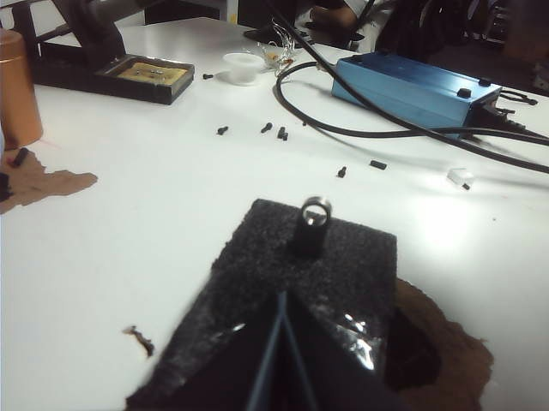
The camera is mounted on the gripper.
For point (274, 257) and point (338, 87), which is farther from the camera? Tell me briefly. I think point (338, 87).
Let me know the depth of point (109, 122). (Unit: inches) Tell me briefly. 12.0 inches from the camera.
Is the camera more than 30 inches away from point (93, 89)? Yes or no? no
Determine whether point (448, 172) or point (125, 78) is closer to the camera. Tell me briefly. It's point (448, 172).
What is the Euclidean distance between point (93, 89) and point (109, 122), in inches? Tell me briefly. About 2.4 inches.
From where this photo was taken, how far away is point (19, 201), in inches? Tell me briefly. About 8.6 inches from the camera.
